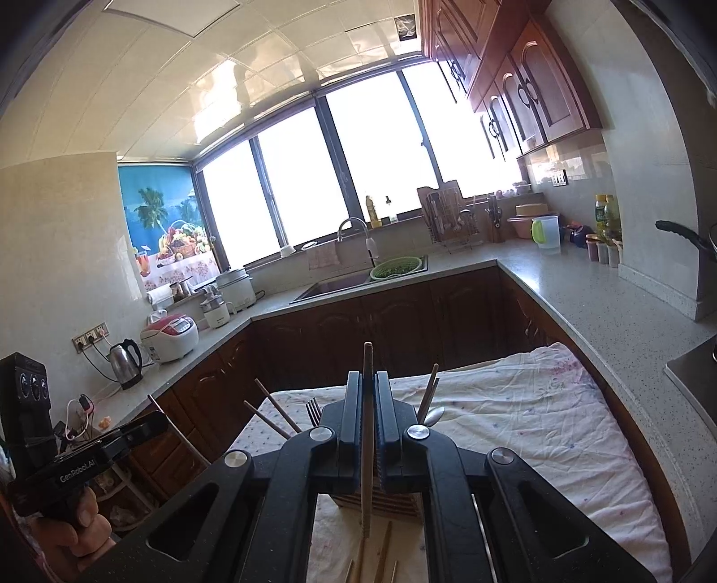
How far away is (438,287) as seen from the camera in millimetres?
1287

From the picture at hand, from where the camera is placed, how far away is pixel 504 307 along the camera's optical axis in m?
1.208

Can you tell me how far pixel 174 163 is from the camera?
5.841ft

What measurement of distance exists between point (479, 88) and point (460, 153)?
2.165 feet

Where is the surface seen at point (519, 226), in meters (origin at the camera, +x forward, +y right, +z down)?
(1.366, 0.896, -0.469)

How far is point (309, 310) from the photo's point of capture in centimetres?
148.1

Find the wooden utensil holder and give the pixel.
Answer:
(377, 498)

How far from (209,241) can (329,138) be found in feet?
4.564

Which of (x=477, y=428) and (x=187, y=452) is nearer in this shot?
(x=477, y=428)

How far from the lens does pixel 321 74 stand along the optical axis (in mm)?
1466

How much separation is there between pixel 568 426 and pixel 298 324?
54.84 inches

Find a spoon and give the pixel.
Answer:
(434, 416)

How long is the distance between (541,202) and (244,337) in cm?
207.5

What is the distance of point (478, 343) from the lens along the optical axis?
4.382 ft

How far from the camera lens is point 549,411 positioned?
371 millimetres

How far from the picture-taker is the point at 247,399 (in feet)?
4.613

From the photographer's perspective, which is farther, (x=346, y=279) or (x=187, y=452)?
(x=346, y=279)

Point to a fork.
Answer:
[313,411]

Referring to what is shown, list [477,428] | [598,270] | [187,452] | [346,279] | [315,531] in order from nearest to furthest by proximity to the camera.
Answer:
[315,531], [477,428], [598,270], [187,452], [346,279]

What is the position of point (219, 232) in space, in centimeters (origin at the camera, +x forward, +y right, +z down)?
(225.4, -134.9, -70.3)
